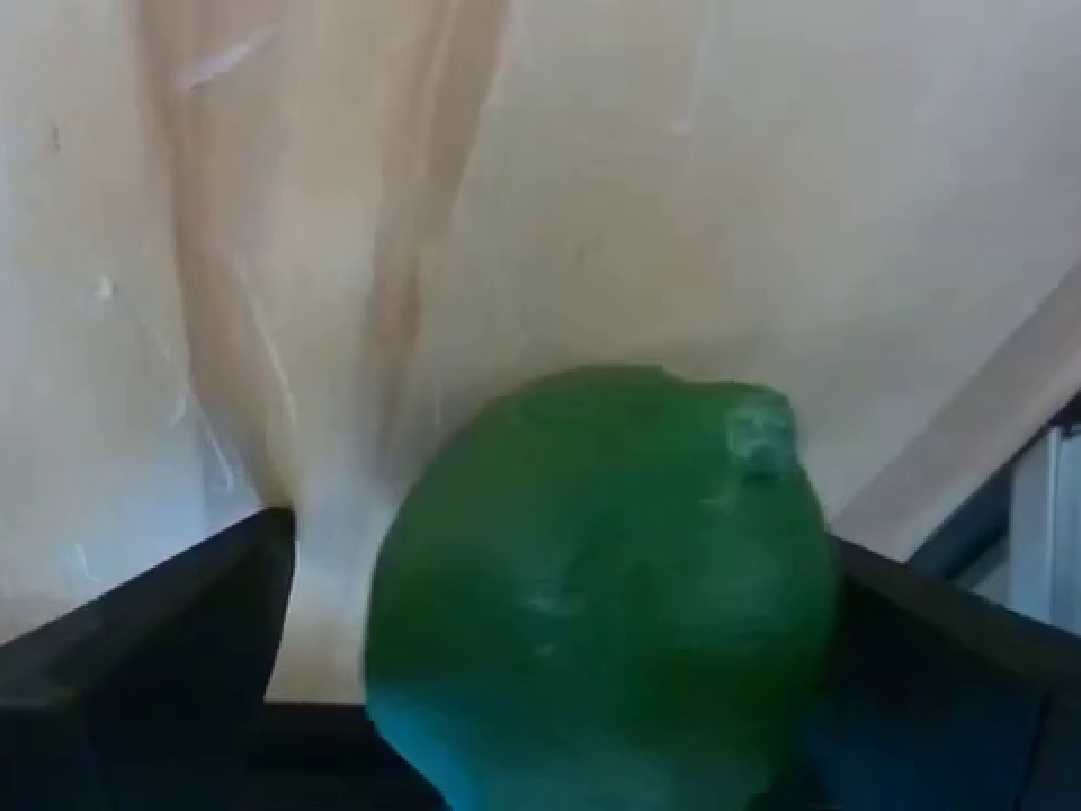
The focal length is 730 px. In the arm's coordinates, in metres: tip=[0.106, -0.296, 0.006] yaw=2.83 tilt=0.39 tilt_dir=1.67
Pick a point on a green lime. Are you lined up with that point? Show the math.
Green lime: pixel (602, 591)
Going straight down, the gripper lands at: (519, 539)
Error right in the picture ~ 0.001 m
Error up in the picture ~ 0.023 m (as if seen from straight overhead; perspective puts the point's pixel below the landing spot)
Picture right, in the arm's axes = (cos(yaw), sin(yaw)) = (cos(2.83), sin(2.83)) = (-0.952, 0.307)
Picture up, in the arm's axes = (-sin(yaw), cos(yaw)) = (-0.307, -0.952)
Move = error right * picture right + error up * picture up = 0.001 * (-0.952, 0.307) + 0.023 * (-0.307, -0.952) = (-0.008, -0.022) m
Goal = tip + move = (0.106, -0.296) + (-0.008, -0.022) = (0.098, -0.318) m
Distance to move = sqrt((-0.008)**2 + (-0.022)**2) = 0.023 m
Lined up (within 0.02 m)? 0.023 >= 0.02, so no
